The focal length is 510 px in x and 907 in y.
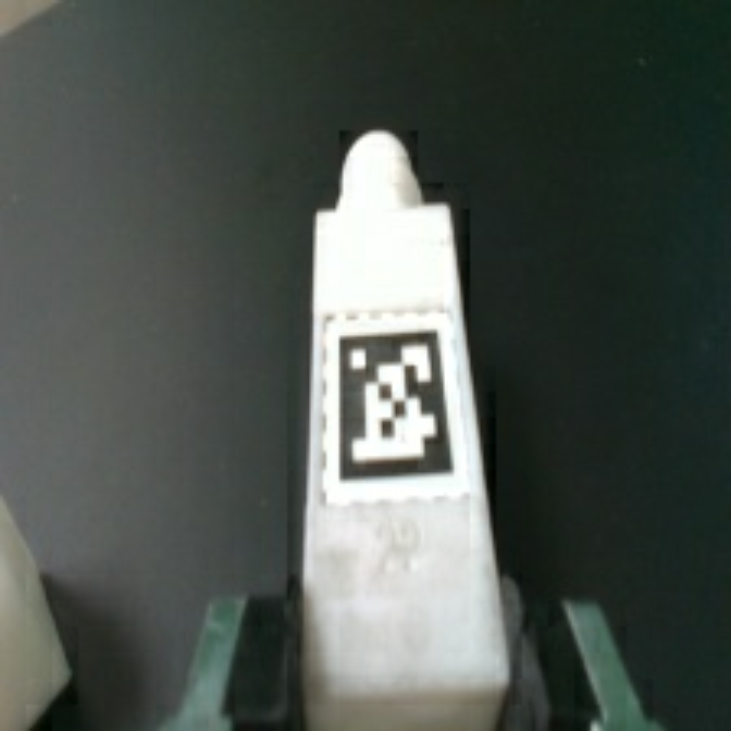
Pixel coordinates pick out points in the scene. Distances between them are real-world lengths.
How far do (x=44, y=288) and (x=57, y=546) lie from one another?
0.054m

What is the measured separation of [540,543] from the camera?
0.377ft

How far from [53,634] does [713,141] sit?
206 millimetres

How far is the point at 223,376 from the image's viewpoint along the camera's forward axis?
13.5 centimetres

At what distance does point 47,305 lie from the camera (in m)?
0.146

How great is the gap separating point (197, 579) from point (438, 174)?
10.3cm

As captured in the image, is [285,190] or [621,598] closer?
[621,598]

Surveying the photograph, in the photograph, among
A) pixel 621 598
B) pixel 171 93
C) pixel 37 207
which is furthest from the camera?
pixel 171 93

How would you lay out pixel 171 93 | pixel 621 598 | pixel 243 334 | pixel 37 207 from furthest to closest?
pixel 171 93 > pixel 37 207 > pixel 243 334 > pixel 621 598

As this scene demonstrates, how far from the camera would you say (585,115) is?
0.181 meters

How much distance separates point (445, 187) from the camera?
166mm

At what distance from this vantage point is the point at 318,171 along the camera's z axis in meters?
0.170

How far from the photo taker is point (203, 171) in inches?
6.70

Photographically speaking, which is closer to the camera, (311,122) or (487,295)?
(487,295)

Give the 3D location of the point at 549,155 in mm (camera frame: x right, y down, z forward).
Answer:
(60, -39, 173)

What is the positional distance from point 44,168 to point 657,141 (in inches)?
8.08

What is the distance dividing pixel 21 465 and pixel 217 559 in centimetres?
5.2

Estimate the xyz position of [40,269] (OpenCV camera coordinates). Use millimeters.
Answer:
(-97, -15, 152)

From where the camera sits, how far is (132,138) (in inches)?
6.99

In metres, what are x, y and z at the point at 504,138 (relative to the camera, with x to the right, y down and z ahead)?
(0.046, -0.043, 0.177)

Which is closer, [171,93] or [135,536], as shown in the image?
[135,536]

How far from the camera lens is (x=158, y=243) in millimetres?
156
